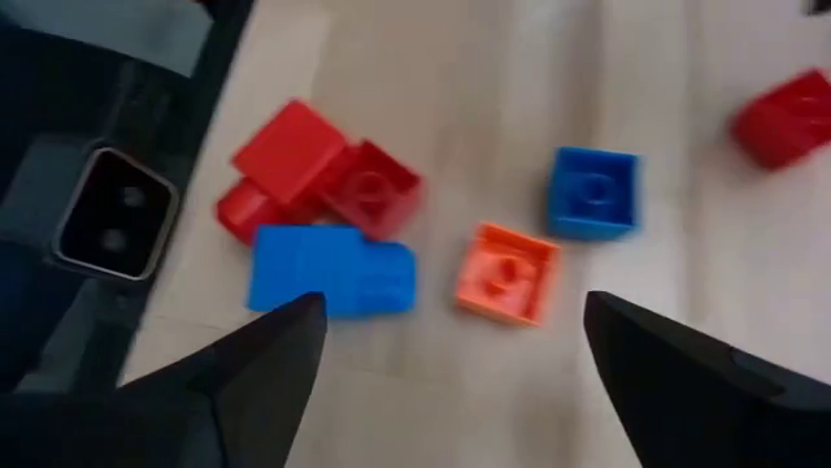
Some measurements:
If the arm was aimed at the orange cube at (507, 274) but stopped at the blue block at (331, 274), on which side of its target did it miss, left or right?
Left
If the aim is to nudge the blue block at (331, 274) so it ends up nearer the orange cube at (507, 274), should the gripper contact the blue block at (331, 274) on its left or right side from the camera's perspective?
Left
